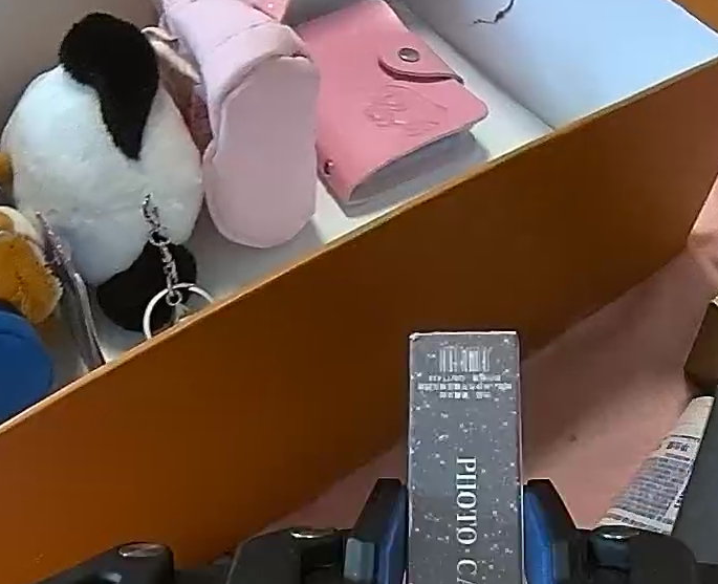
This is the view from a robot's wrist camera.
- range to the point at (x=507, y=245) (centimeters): 21.2
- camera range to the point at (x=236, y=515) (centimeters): 22.7
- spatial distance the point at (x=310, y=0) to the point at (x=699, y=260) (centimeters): 23.0
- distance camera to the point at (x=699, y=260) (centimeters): 31.3
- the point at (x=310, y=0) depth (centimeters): 38.3
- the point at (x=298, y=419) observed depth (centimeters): 20.8
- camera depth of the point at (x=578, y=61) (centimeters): 31.9
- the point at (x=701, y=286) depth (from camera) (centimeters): 30.5
